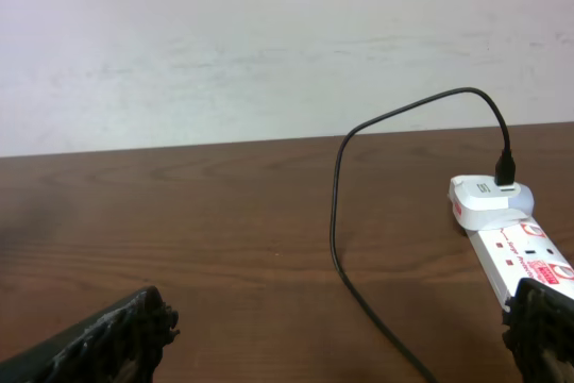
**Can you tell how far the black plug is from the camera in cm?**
Its depth is about 32.6 centimetres.

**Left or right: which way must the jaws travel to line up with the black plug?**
Should be right.

